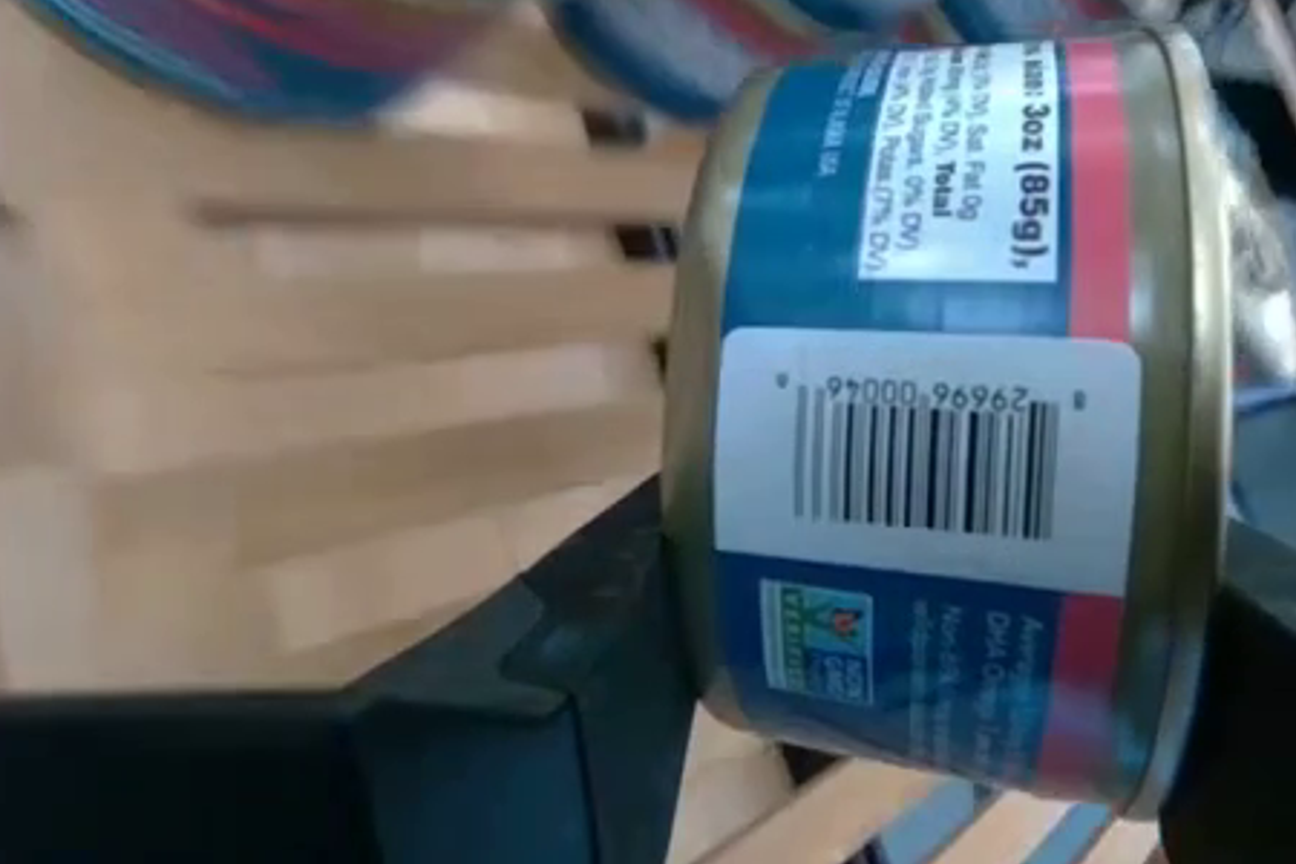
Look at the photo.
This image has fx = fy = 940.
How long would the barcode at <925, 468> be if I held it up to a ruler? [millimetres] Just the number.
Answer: 21
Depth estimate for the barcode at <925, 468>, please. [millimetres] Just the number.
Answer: 74
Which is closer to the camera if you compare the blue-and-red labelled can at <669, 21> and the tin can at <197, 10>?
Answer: tin can
